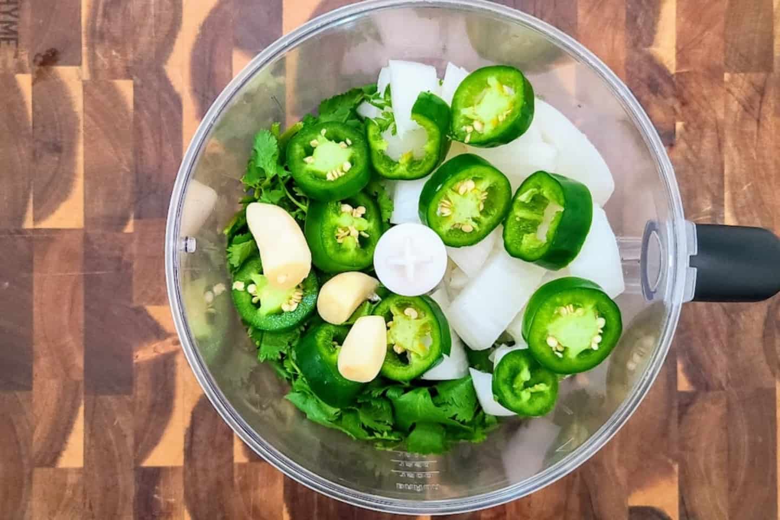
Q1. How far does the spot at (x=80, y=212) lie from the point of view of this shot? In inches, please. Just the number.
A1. 16.0

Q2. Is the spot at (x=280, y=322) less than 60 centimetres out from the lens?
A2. Yes.

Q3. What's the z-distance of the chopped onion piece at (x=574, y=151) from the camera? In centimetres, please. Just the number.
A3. 37.7

